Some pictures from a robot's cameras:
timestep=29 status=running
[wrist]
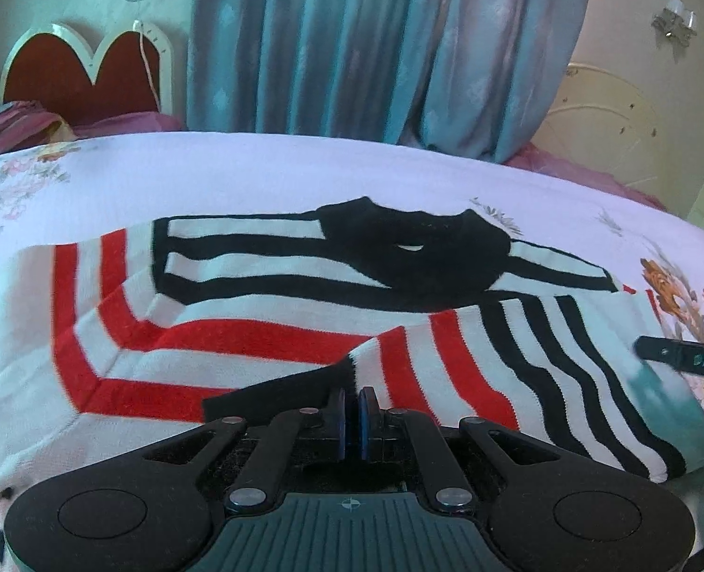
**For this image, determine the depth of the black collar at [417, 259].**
roughly 238 millimeters

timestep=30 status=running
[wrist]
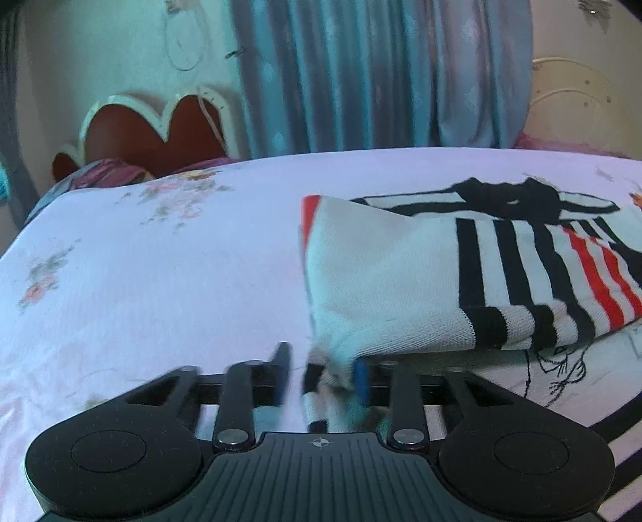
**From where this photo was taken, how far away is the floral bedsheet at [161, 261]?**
roughly 266 millimeters

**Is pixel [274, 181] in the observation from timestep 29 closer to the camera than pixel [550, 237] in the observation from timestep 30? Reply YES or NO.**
NO

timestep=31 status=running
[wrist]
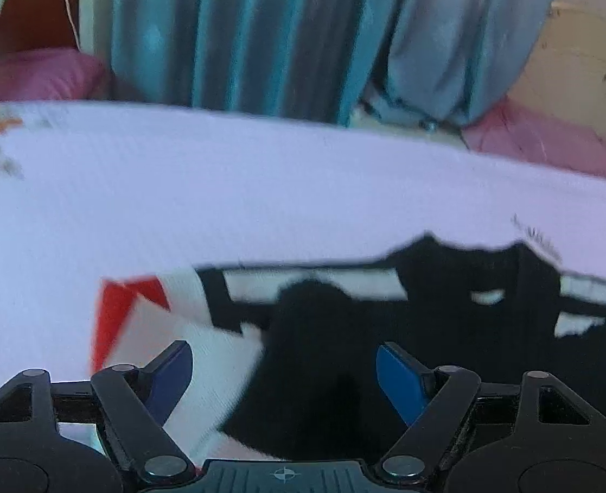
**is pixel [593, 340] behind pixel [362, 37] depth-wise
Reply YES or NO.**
NO

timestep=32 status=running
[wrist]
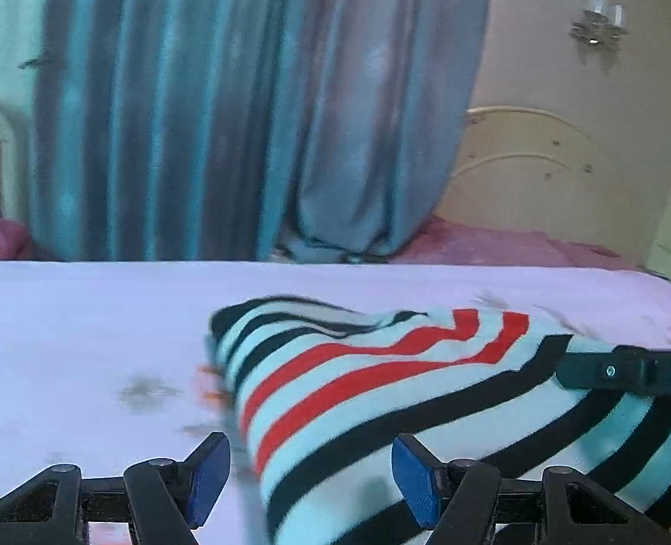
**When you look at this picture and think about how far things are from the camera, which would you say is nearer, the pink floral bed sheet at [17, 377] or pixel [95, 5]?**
the pink floral bed sheet at [17, 377]

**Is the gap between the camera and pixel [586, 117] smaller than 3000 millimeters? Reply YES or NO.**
YES

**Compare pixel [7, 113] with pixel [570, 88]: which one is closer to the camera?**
pixel [7, 113]

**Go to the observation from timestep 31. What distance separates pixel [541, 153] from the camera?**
roughly 1258 millimeters

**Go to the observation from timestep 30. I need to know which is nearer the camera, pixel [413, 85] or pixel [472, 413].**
pixel [472, 413]

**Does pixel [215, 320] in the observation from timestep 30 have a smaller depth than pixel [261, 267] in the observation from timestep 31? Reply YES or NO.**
YES

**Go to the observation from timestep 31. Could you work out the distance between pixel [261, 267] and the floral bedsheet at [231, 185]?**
roughly 83 millimeters

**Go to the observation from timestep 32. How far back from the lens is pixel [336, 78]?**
roughly 1336 millimeters

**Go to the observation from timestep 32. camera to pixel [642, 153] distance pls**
roughly 1942 millimeters

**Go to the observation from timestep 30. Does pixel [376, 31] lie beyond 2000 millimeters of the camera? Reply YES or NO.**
NO

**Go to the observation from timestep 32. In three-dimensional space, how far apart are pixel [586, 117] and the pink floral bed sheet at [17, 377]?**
roughly 2232 millimeters

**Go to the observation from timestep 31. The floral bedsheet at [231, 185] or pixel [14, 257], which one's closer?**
pixel [14, 257]

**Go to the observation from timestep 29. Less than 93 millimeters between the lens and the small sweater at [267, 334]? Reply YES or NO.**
NO

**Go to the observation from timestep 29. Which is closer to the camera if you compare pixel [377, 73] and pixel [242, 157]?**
pixel [242, 157]

